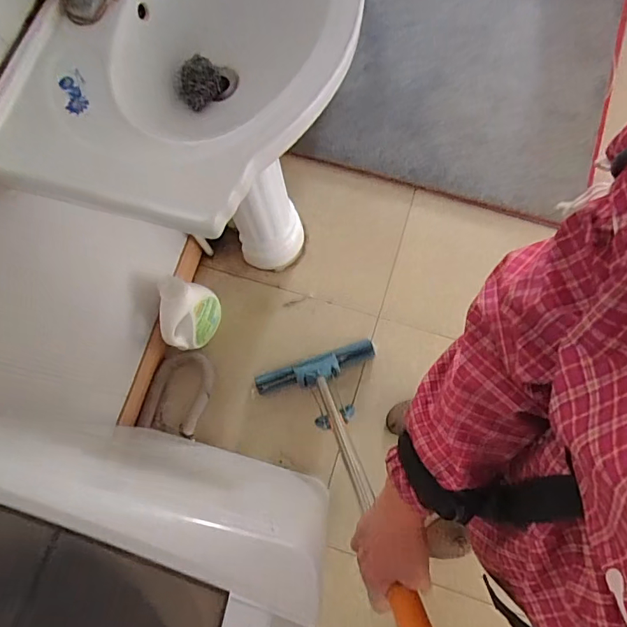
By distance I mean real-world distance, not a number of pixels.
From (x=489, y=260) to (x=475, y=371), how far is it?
1.171m

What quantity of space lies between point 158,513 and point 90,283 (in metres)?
0.877

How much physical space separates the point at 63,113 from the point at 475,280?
45.46 inches

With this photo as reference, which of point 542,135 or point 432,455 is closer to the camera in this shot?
point 432,455

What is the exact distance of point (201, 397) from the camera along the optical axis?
1267mm

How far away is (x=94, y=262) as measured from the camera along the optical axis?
1.137 m

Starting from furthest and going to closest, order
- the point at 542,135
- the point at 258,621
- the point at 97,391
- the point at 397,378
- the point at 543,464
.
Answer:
the point at 542,135 → the point at 397,378 → the point at 97,391 → the point at 258,621 → the point at 543,464

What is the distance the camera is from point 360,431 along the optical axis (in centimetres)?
121.3

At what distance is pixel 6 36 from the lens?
59.5cm

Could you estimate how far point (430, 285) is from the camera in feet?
4.584

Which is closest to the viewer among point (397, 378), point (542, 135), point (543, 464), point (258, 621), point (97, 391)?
point (543, 464)

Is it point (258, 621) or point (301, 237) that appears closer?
point (258, 621)

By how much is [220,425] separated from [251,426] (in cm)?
8.3

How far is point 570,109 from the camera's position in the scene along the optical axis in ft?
4.888

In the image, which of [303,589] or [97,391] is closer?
[303,589]

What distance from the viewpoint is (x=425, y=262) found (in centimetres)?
141.5

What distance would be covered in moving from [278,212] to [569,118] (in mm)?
1016

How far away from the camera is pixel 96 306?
46.03 inches

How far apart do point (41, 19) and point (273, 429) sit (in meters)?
1.001

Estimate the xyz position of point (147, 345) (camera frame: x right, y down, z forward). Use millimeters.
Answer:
(-448, 85, 1247)

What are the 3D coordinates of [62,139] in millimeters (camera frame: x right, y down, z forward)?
(-325, -225, 598)

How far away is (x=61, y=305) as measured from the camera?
1.120 meters

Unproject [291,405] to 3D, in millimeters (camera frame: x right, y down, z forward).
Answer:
(-62, 260, 1306)
